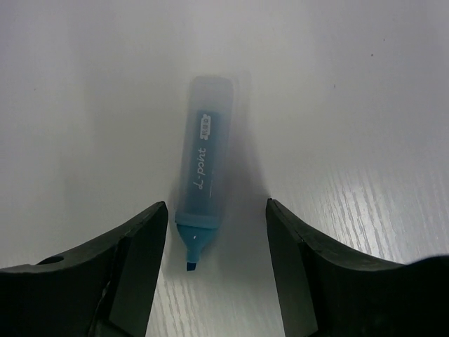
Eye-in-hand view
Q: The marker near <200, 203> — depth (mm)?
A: The depth is 146 mm.
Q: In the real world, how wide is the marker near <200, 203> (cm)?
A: roughly 2.3 cm
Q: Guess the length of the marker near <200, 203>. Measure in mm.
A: My estimate is 106 mm.
